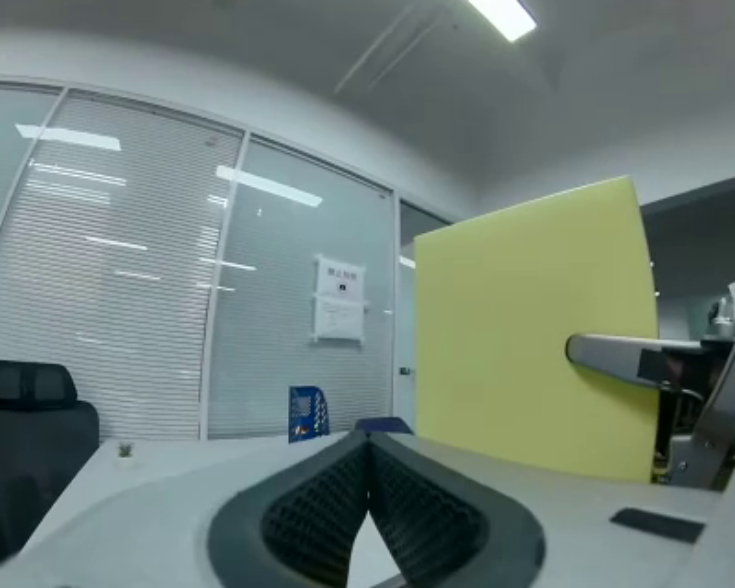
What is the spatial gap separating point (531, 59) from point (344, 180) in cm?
206.6

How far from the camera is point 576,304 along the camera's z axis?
7.66 inches

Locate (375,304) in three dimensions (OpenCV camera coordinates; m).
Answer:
(0.052, 0.064, 1.738)

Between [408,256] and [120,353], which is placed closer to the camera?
[120,353]

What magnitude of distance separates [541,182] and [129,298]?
301.8cm

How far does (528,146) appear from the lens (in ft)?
7.512

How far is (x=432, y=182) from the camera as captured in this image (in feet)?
7.607

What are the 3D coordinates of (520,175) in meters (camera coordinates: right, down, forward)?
(1.466, -1.139, 2.345)

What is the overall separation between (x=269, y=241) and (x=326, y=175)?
0.618 meters

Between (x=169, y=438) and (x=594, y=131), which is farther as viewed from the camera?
(x=594, y=131)

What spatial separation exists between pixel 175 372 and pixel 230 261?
572 mm

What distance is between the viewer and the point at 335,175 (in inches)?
68.10

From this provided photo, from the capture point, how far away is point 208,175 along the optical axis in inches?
49.30

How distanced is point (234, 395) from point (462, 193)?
2.554m

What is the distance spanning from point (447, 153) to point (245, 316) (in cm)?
243.8

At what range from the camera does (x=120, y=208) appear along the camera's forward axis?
3.224 feet

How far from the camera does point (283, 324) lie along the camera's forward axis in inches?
54.24

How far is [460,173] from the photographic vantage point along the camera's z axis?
2.628 metres

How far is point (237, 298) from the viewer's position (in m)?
1.264

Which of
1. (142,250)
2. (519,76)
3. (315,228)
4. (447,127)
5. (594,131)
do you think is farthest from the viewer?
(447,127)

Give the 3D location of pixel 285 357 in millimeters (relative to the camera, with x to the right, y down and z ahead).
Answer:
(-415, 322, 1353)

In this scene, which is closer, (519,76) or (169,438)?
(169,438)

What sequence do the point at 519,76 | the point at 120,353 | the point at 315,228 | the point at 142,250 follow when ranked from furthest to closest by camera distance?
the point at 519,76, the point at 315,228, the point at 142,250, the point at 120,353
